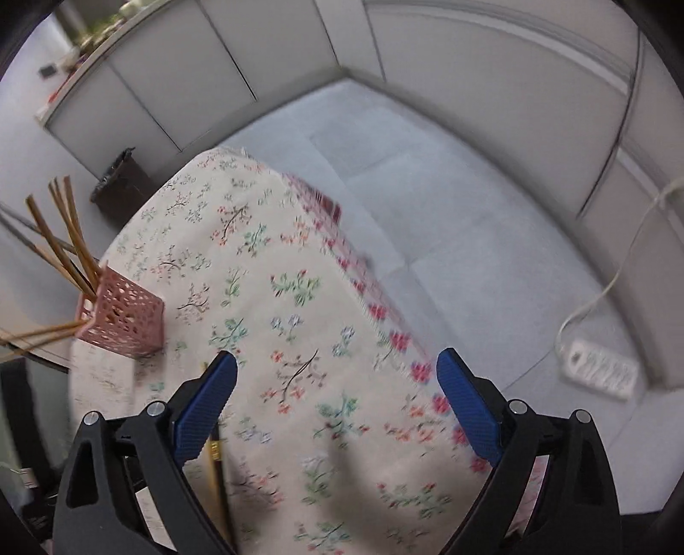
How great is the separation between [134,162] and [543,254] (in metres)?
1.333

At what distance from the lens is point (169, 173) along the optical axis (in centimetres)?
98.3

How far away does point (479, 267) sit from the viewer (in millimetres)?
458

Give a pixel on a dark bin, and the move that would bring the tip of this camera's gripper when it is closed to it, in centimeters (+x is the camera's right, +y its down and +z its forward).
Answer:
(120, 183), offset (-81.1, -40.4, 55.1)

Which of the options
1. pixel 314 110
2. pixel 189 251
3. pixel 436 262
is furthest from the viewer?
pixel 314 110

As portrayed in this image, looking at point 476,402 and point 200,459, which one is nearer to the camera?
point 476,402

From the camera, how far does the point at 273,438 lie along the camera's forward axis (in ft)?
0.597

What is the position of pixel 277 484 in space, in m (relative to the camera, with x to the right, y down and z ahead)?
(-0.049, 0.165, 0.163)

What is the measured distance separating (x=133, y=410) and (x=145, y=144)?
1.113 metres

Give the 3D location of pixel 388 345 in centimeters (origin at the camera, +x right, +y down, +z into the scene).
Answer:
(3.7, 4.6, 18.5)

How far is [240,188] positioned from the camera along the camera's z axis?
33.2 centimetres

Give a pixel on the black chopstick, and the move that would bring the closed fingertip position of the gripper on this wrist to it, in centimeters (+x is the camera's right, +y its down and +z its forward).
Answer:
(215, 465), offset (-11.2, 13.1, 4.9)

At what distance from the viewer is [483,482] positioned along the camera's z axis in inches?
4.83

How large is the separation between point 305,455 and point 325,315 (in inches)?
4.52

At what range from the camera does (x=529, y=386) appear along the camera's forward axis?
1.121ft

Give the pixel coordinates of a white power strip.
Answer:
(599, 369)

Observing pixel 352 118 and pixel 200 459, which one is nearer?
pixel 200 459

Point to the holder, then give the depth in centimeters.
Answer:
(124, 316), 21.4 centimeters

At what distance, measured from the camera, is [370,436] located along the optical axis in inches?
6.42

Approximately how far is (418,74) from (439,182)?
33.3cm

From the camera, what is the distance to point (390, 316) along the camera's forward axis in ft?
0.675
